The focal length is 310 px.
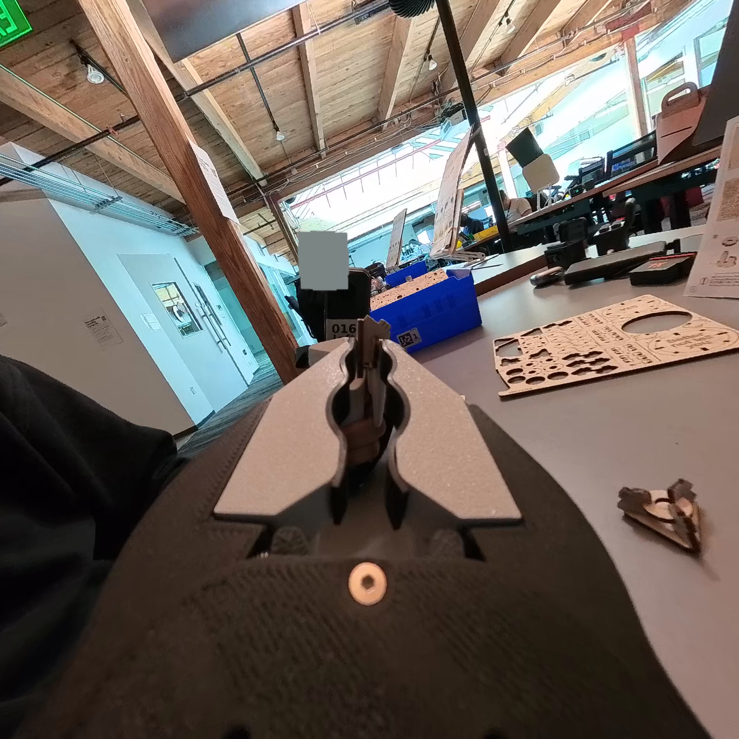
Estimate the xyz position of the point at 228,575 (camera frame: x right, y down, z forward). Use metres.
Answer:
(-0.023, 0.034, 0.051)

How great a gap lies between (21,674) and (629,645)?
254 mm

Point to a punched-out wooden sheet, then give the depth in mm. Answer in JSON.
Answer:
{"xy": [616, 344], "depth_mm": 311}

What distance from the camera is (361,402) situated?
22.9cm

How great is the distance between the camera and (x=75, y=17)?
232.3 centimetres

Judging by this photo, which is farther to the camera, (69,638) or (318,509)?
(69,638)

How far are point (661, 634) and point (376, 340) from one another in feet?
0.514

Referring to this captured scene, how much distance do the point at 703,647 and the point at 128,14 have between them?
2780mm

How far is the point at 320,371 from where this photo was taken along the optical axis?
0.356 feet

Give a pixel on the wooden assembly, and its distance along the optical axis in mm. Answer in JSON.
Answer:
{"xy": [372, 334], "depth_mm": 145}

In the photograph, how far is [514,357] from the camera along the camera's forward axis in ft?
1.225

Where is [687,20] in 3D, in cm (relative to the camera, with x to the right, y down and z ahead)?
(460.8, -506.5, 449.6)

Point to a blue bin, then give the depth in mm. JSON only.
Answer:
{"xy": [432, 311], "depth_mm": 553}

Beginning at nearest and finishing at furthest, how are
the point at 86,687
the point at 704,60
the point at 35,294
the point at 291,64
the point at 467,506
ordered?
the point at 86,687 → the point at 467,506 → the point at 35,294 → the point at 291,64 → the point at 704,60

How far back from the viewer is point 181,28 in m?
1.758

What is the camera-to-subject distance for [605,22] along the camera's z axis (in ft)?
16.283

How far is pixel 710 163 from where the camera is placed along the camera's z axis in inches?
60.15

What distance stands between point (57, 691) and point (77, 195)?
199.65 inches

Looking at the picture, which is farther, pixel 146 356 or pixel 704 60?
pixel 704 60

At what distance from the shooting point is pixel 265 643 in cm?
4.4
